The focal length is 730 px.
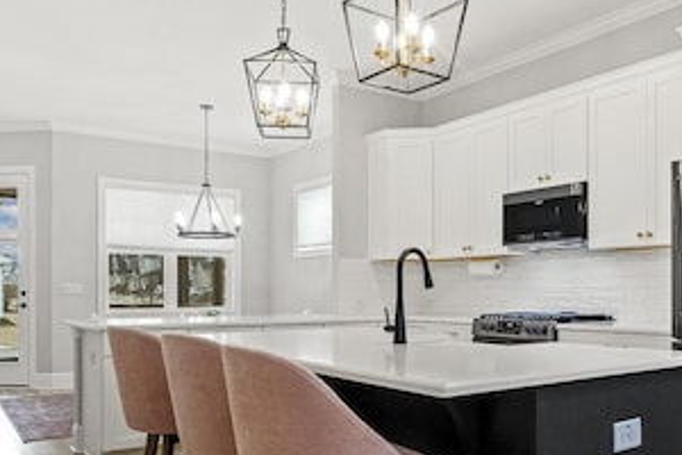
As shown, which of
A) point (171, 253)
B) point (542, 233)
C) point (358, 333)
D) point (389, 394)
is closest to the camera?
point (389, 394)

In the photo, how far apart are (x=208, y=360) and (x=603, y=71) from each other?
146 inches

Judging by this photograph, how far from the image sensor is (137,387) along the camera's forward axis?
3103 millimetres

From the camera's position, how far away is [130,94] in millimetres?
7312

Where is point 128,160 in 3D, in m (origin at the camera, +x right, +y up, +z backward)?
(-2.44, 0.77, -9.05)

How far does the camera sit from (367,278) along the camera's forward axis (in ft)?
20.5

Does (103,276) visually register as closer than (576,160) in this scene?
No

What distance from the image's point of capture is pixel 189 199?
31.1 ft

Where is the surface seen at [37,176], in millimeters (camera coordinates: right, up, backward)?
(-3280, 544, -8599)

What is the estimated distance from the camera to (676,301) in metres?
3.39

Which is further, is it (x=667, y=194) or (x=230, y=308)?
(x=230, y=308)

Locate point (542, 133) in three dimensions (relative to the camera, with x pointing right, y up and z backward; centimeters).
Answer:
(140, 65, -496)

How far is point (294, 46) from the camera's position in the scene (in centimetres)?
570

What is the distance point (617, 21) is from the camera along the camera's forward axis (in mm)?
4752

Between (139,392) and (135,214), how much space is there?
248 inches

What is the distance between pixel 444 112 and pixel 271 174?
3854 mm

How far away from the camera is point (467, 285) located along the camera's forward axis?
5976mm

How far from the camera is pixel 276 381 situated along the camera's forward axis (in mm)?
1769

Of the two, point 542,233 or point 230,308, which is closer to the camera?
point 542,233

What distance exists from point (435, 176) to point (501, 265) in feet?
2.95

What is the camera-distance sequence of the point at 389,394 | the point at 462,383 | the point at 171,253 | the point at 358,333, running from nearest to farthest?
1. the point at 462,383
2. the point at 389,394
3. the point at 358,333
4. the point at 171,253

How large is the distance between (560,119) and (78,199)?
588cm

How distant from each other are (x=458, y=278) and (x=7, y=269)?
5365 millimetres
